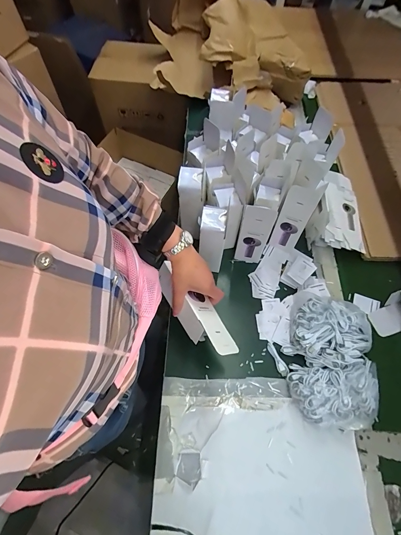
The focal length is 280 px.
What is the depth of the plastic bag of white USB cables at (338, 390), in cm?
60.1
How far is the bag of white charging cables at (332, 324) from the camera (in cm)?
65.0
